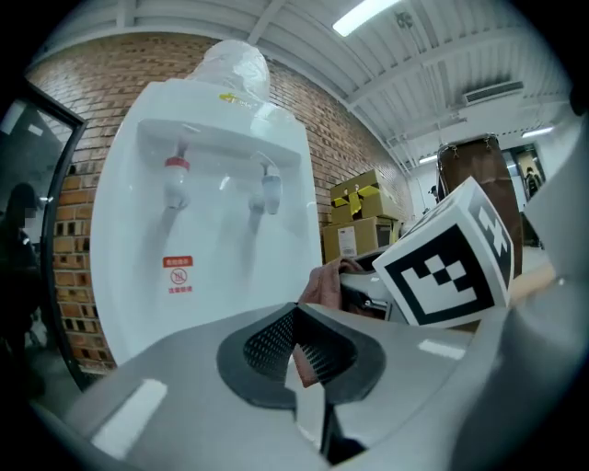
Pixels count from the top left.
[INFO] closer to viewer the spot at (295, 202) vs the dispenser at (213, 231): The dispenser at (213, 231).
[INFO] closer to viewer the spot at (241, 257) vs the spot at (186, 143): The spot at (186, 143).
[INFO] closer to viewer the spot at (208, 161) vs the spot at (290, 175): The spot at (208, 161).
